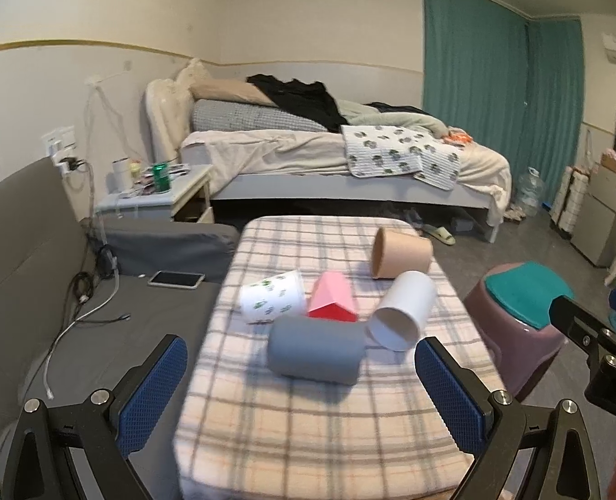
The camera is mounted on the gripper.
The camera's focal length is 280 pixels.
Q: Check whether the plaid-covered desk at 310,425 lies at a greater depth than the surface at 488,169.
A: no
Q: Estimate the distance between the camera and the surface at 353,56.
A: 2.276 m
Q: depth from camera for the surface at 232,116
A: 1.442 m
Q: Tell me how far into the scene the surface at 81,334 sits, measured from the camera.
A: 0.535 m
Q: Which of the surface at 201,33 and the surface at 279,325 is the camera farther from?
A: the surface at 201,33
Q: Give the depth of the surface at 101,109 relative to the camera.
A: 0.826 m
